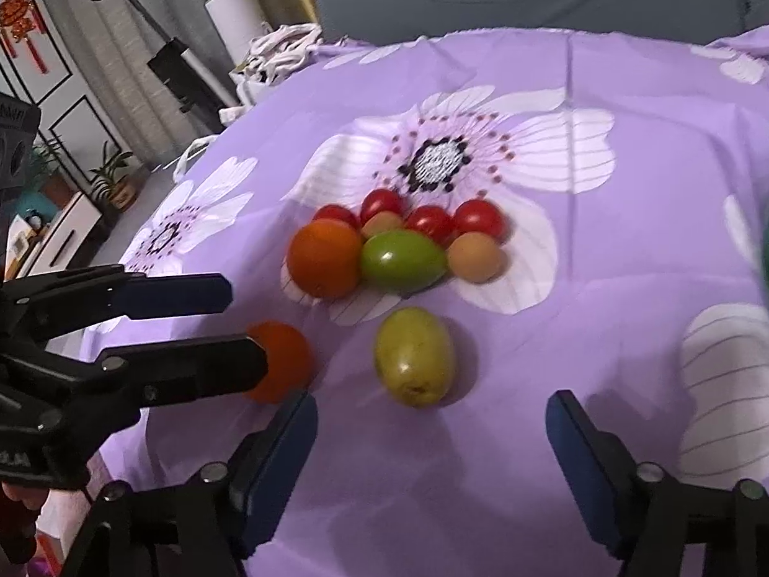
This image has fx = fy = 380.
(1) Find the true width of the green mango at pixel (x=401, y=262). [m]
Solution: 0.045
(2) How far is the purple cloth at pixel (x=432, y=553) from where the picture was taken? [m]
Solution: 0.105
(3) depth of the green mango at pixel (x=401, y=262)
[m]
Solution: 0.190
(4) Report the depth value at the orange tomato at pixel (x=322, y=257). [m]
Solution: 0.193
